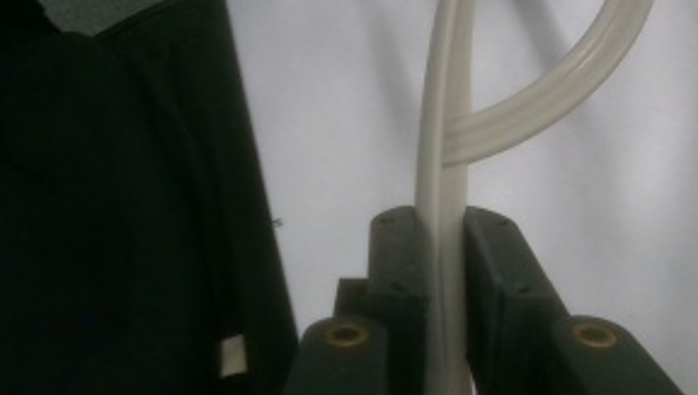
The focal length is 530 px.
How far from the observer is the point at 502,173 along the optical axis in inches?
6.74

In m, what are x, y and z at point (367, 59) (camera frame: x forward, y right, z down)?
(0.199, 0.007, -0.052)

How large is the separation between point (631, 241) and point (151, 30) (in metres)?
0.336

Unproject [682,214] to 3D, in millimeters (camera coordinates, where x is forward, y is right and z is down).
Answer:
(151, 101, 5)

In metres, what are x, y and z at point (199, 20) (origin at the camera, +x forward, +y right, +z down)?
(0.351, -0.095, -0.114)

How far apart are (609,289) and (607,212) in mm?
24

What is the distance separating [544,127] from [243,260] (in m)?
0.151

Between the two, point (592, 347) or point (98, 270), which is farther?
point (98, 270)

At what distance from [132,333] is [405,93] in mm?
149

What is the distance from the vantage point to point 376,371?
0.061 meters

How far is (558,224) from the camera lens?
16.1 cm

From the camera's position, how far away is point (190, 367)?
0.222 metres

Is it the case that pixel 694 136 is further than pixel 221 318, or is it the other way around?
pixel 221 318

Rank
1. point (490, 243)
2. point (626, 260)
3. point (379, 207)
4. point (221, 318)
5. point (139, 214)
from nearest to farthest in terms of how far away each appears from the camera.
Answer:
point (490, 243), point (626, 260), point (379, 207), point (221, 318), point (139, 214)

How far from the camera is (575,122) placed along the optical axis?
0.554 ft

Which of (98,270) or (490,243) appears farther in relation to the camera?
(98,270)

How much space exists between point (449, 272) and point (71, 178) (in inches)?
8.81

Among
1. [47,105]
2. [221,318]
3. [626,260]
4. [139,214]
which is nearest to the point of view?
[626,260]

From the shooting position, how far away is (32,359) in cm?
21.3

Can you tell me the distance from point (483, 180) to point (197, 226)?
142 mm

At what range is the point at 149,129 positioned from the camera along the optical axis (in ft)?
0.924

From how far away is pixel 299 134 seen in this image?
198 mm

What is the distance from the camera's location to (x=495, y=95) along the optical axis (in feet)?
0.590
